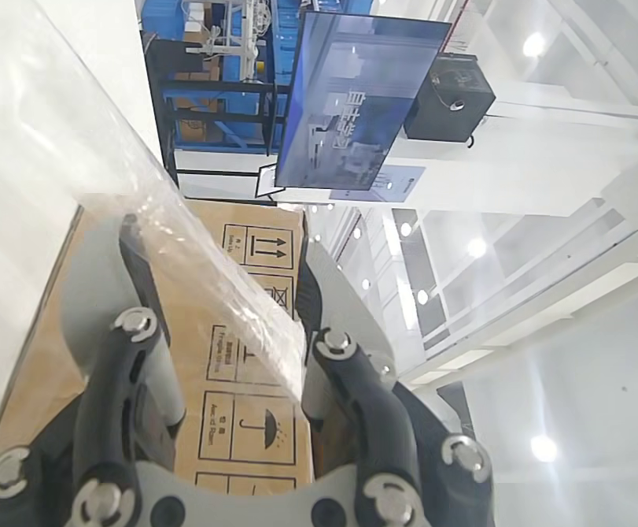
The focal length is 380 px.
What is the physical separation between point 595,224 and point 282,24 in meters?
3.794

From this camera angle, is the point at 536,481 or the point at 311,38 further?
the point at 536,481

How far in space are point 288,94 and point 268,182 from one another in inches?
36.70

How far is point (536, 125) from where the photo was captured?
4.156m

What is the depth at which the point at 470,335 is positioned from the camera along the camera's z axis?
17.359 feet

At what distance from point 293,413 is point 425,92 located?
3.873m

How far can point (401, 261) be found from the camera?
5.822 meters

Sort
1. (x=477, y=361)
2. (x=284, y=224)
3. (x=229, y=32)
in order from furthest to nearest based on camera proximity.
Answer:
(x=477, y=361) → (x=229, y=32) → (x=284, y=224)

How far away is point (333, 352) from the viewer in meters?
0.093

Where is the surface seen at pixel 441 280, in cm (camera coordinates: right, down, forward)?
(175.1, 24.6, 581.6)

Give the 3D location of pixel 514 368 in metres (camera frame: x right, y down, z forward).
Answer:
(2.432, 1.306, 5.161)

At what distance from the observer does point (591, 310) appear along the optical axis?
179.80 inches

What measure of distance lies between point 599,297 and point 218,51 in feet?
15.271

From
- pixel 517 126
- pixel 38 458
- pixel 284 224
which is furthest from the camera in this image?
pixel 517 126

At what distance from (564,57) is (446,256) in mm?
2666

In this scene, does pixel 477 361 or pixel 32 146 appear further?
pixel 477 361

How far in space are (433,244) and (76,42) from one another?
5857 millimetres

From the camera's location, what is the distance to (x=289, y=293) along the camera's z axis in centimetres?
23.8

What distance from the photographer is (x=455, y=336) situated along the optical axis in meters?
5.577

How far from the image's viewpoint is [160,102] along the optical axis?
2.436 metres

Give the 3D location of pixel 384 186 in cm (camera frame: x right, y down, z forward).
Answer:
(67.1, -80.3, 406.6)

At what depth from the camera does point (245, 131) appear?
3038mm

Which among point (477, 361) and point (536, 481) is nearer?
point (536, 481)
